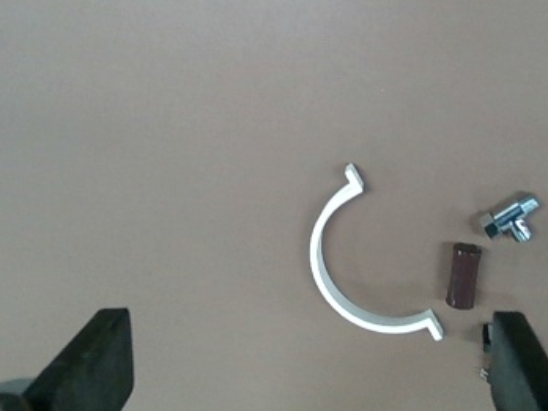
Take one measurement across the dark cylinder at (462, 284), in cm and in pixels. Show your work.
True span: about 6.5 cm
Edge pixels: (459, 309), (468, 245)
Span in pixels = sqrt((468 - 459)^2 + (309 - 245)^2) = 65 px
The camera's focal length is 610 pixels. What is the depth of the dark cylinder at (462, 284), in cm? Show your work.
Depth = focal length * true span / span in pixels = 610 * 6.5 / 65 = 61.0 cm
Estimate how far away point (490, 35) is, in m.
0.601
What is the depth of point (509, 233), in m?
0.620
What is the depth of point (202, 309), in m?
0.678
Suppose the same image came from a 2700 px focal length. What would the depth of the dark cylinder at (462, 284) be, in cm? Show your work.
Depth = focal length * true span / span in pixels = 2700 * 6.5 / 65 = 270.0 cm
